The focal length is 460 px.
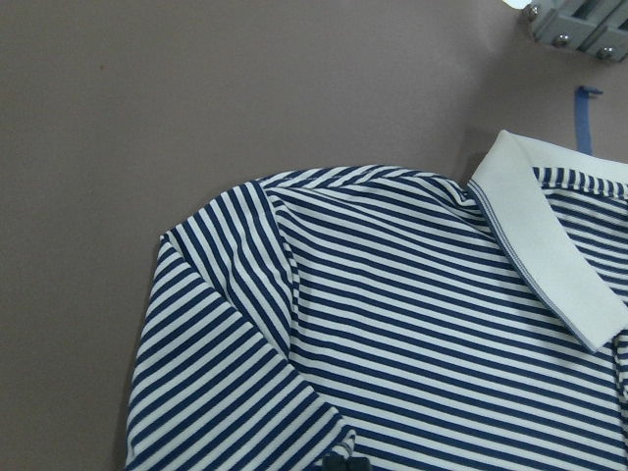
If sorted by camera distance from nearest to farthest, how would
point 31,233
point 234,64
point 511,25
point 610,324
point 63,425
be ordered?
1. point 63,425
2. point 31,233
3. point 610,324
4. point 234,64
5. point 511,25

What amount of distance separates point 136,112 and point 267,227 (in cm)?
9.2

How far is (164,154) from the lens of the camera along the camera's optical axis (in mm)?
224

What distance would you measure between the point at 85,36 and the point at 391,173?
0.176 meters

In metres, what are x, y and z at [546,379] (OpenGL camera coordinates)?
(0.108, -0.066, -0.213)

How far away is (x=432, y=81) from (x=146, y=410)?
229 mm

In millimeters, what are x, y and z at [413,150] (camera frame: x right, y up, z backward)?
(55, 48, -252)

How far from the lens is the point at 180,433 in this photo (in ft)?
0.568

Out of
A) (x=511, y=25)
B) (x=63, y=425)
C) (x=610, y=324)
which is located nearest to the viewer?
(x=63, y=425)

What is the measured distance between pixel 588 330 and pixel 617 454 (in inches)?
2.19

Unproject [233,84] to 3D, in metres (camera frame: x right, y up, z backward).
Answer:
(-0.044, 0.083, -0.246)

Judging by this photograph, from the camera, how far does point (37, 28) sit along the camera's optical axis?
9.30 inches

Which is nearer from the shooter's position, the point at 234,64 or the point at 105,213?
the point at 105,213

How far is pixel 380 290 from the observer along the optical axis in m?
0.215

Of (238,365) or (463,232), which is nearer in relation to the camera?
(238,365)

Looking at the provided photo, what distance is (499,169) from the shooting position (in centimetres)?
23.7

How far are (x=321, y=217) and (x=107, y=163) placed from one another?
4.13 inches

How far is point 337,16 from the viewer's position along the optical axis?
27.7 cm

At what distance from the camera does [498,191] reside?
0.233m

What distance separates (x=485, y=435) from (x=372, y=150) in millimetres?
148

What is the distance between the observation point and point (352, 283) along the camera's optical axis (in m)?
0.213

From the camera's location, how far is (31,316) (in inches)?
7.35

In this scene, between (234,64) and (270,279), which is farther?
(234,64)
